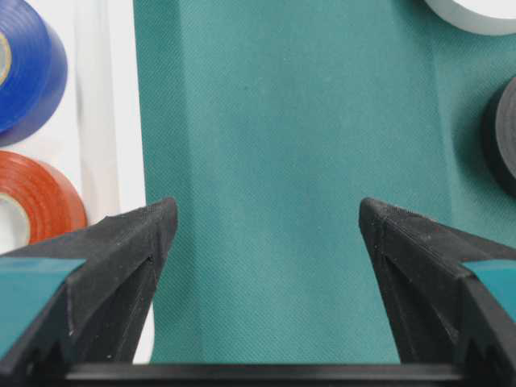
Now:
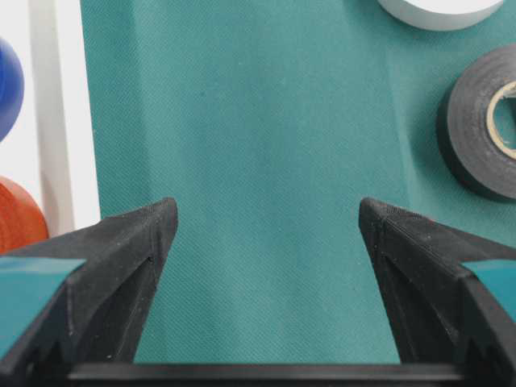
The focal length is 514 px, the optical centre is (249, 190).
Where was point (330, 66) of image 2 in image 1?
[376, 66]
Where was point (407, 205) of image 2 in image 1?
[449, 209]
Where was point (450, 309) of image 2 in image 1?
on the gripper
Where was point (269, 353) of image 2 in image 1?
[303, 351]
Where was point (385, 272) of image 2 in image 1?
on the gripper
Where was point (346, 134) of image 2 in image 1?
[389, 134]
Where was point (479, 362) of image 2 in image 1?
on the gripper
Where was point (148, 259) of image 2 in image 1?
on the gripper
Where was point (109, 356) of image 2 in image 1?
on the gripper
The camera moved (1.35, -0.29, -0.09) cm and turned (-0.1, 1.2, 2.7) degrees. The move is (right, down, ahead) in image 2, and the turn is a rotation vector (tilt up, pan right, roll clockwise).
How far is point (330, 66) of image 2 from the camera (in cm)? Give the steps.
Match in image 1: (376, 66)
Lens distortion: small
Without the rotation = (376, 66) rotated by (0.1, -1.2, -2.7) degrees = (359, 60)
Parallax in x = 359 - 330 = 29 px
Pixels from centre = 359 - 249 = 110 px
Depth = (focal length * move right - pixels from centre * move ahead) / parallax = (514 * 1.35 - 110 * (-0.09)) / 29 = (693.9 - (-9.9)) / 29 = 703.8 / 29 = 24.3 cm
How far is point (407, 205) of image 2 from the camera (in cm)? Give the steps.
Match in image 1: (449, 209)
Lens distortion: small
Without the rotation = (449, 209) rotated by (0.1, -1.2, -2.7) degrees = (437, 199)
Parallax in x = 437 - 407 = 30 px
Pixels from centre = 437 - 249 = 188 px
Depth = (focal length * move right - pixels from centre * move ahead) / parallax = (514 * 1.35 - 188 * (-0.09)) / 30 = (693.9 - (-16.92)) / 30 = 710.82 / 30 = 23.7 cm
